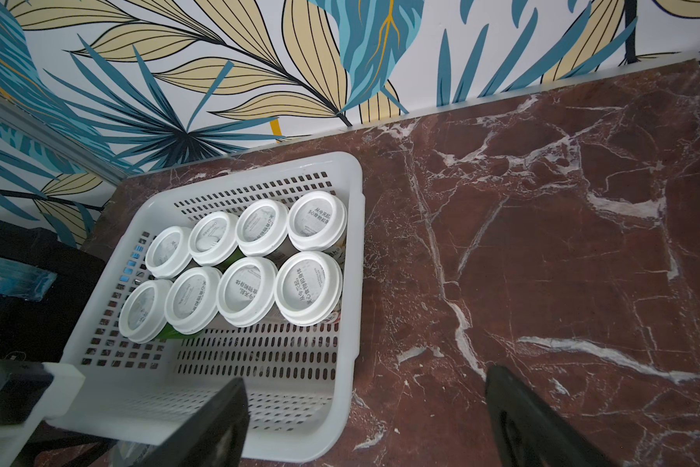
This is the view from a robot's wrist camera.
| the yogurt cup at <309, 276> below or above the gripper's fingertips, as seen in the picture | above |
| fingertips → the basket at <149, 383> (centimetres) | 40.1 |
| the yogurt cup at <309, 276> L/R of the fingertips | left |
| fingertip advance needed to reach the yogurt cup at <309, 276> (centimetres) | 16.3 |
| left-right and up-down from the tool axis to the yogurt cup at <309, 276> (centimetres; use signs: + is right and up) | (-6.2, -7.7) |
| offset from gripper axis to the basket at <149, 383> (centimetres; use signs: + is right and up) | (-28.6, -23.2) |
